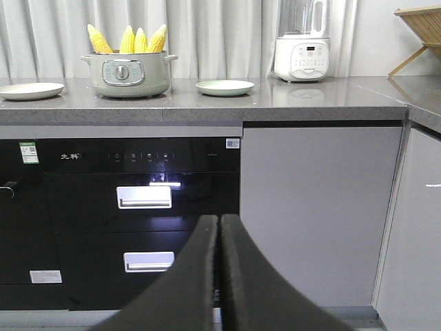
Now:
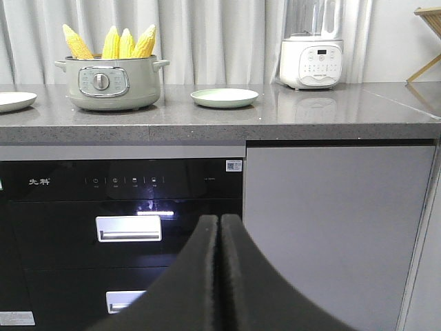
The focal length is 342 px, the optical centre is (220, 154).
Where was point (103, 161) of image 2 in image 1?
[123, 139]
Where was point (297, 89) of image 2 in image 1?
[289, 81]
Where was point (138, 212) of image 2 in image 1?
[152, 183]
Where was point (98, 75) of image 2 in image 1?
[119, 67]
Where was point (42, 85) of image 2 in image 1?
[62, 78]
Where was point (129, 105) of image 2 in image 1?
[144, 93]
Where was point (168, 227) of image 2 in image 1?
[177, 196]
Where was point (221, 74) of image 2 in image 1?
[222, 68]
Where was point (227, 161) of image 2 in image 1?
[227, 140]
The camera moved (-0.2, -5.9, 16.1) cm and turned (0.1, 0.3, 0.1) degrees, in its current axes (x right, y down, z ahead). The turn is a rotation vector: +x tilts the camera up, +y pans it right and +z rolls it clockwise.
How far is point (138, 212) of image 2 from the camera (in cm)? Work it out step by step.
In image 1: (152, 183)
Lens distortion: small
Corrected for the turn = (152, 183) rotated by (-0.1, -0.3, -0.1) degrees = (150, 184)
Shift in y = 184 - 212 = -28 px
Pixels from centre = 184 - 154 = 30 px
Depth = (focal length * move down - pixels from centre * move ahead) / shift = (342 * (-5.9) - 30 * 16.1) / (-28) = (-2017.8 - 483) / (-28) = -2500.8 / (-28) = 89.3 cm
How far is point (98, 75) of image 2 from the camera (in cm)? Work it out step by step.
In image 1: (119, 67)
Lens distortion: small
Corrected for the turn = (119, 67) rotated by (-0.1, -0.3, -0.1) degrees = (117, 68)
Shift in x = 117 - 98 = 19 px
Pixels from centre = 117 - 220 = -103 px
Depth = (focal length * move right - pixels from centre * move ahead) / shift = (342 * (-0.2) - (-103) * 16.1) / 19 = (-68.4 - (-1658.3)) / 19 = 1589.9 / 19 = 83.7 cm
